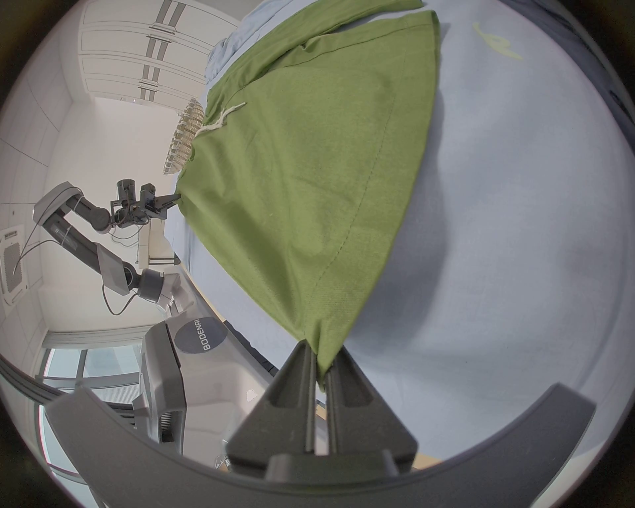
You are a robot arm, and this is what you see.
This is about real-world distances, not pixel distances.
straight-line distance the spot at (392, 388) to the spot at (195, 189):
0.313m.
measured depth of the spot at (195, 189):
0.214m.
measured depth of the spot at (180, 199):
0.264m.
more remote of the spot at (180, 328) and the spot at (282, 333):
The spot at (180, 328).
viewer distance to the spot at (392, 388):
0.073m.
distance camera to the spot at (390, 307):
0.079m.
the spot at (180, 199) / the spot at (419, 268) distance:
0.378m.
